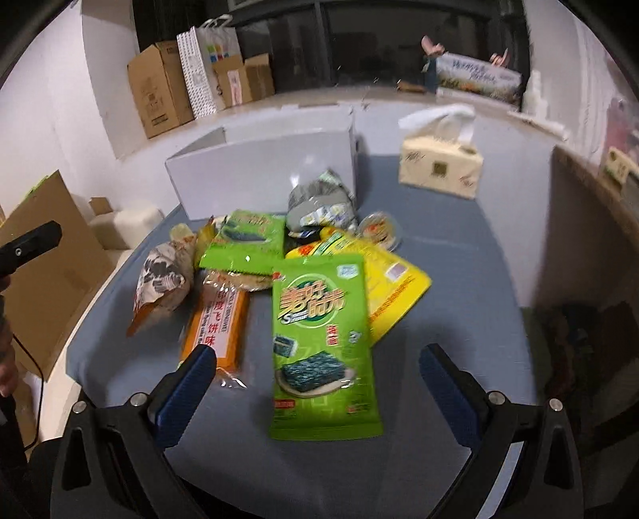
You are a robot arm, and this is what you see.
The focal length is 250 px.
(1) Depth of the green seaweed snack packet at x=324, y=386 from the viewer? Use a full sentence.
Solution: The depth at the green seaweed snack packet at x=324, y=386 is 15 cm.
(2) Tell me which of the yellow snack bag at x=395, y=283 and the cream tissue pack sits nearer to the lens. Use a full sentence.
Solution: Comparing how far the yellow snack bag at x=395, y=283 and the cream tissue pack are from the camera, the nearer is the yellow snack bag.
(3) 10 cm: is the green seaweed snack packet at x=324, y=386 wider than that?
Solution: no
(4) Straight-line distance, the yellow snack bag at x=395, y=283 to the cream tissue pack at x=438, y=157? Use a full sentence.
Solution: The distance separating the yellow snack bag at x=395, y=283 and the cream tissue pack at x=438, y=157 is roughly 24 cm.
